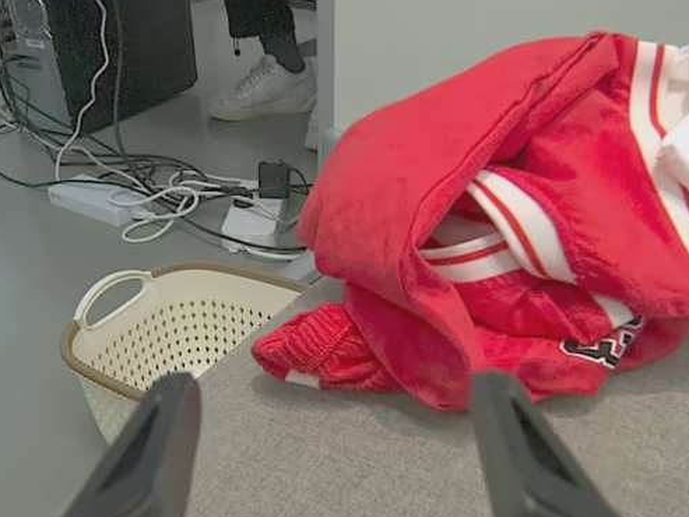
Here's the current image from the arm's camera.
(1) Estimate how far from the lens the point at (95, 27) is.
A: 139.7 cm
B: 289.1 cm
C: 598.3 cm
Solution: A
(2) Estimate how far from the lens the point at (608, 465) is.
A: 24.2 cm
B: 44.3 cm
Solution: A
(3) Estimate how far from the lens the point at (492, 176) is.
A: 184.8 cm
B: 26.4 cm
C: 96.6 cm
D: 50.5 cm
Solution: B
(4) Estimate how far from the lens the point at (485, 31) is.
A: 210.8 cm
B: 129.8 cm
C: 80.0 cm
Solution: C
